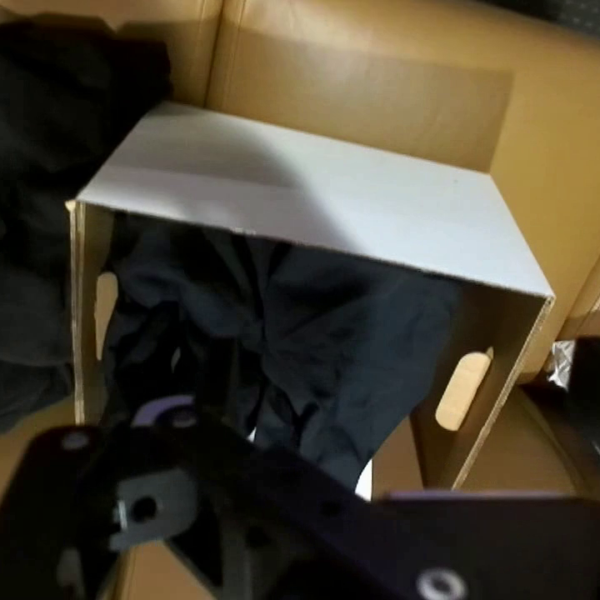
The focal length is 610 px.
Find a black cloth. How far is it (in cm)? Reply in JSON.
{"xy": [336, 319], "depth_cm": 53.1}
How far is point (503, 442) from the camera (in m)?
0.91
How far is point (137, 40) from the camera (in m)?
0.66
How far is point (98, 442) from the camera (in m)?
0.11
